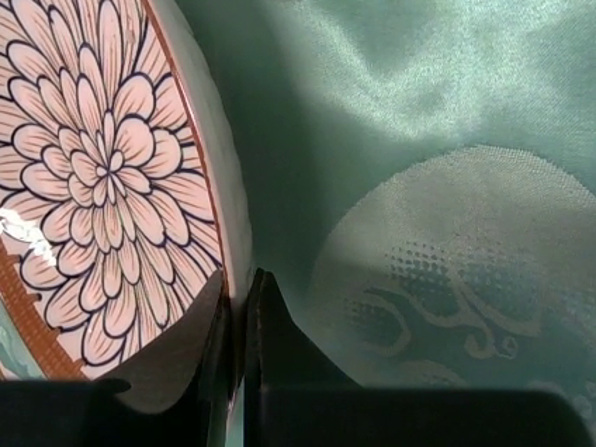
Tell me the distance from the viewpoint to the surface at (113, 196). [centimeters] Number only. 19.8
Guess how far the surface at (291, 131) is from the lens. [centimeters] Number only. 14.8
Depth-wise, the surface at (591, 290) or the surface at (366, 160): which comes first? surface at (591, 290)
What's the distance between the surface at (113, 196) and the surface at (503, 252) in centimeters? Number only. 13.8
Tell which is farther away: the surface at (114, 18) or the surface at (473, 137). surface at (114, 18)
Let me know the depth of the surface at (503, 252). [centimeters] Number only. 11.9
